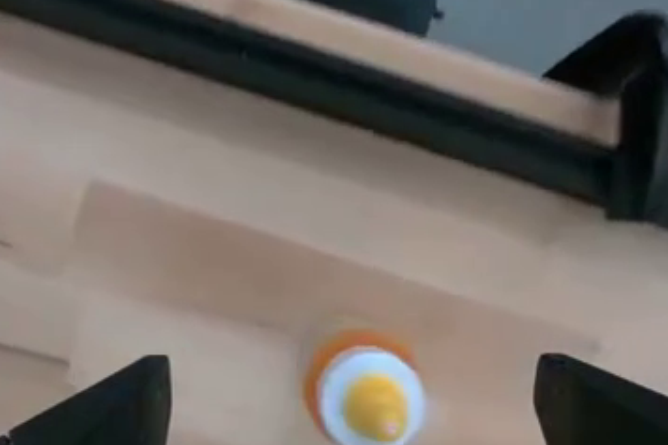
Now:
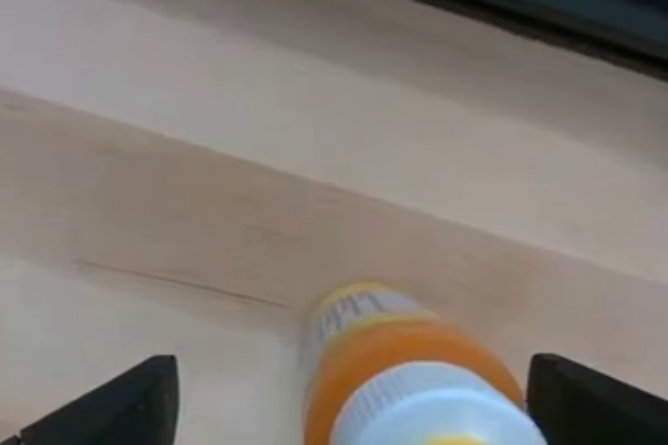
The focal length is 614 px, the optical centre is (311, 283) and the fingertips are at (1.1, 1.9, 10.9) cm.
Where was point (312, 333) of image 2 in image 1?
[307, 347]
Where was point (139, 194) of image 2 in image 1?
[196, 255]
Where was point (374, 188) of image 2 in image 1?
[348, 253]
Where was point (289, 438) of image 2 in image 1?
[292, 419]
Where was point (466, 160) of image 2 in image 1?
[406, 235]
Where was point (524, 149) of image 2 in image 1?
[442, 229]
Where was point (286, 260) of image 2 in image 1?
[290, 299]
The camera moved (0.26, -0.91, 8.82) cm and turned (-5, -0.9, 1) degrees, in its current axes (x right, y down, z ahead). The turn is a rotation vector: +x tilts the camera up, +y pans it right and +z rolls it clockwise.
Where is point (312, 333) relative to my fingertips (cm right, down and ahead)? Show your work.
Match in image 1: (307, 347)
Lens distortion: small
Without the rotation = (307, 347) rotated by (5, 0.9, -1) degrees = (317, 293)
Parallax in y = 293 - 333 = -40 px
Pixels from centre = 293 - 283 = 10 px
Depth = (focal length · move down - pixels from centre · move ahead) / parallax = (614 · (-0.91) - 10 · 8.82) / (-40) = (-558.74 - 88.2) / (-40) = -646.94 / (-40) = 16.2 cm
Right of the camera = (x - centre x) · depth / focal length = (312 - 311) · 16.2 / 614 = 0.0 cm
Down from the camera = (y - centre y) · depth / focal length = (333 - 283) · 16.2 / 614 = 1.3 cm
Offset = (right, down, depth) - fingertips = (0.0, 1.3, 16.2) - (1.1, 1.9, 10.9) = (-1.1, -0.6, 5.3) cm
Between the fingers? no
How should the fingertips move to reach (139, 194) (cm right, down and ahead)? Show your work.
Match in image 1: (196, 255)
Lens distortion: small
Without the rotation = (196, 255) rotated by (5, 0.9, -1) degrees = (204, 203)
Parallax in x = 204 - 139 = 65 px
Pixels from centre = 204 - 311 = -107 px
Depth = (focal length · move right - pixels from centre · move ahead) / parallax = (614 · 0.26 - (-107) · 8.82) / 65 = (159.64 - (-943.74)) / 65 = 1103.38 / 65 = 17.0 cm
Right of the camera = (x - centre x) · depth / focal length = (139 - 311) · 17.0 / 614 = -4.8 cm
Down from the camera = (y - centre y) · depth / focal length = (194 - 283) · 17.0 / 614 = -2.5 cm
Offset = (right, down, depth) - fingertips = (-4.8, -2.5, 17.0) - (1.1, 1.9, 10.9) = (-5.9, -4.4, 6.1) cm
Between the fingers? no
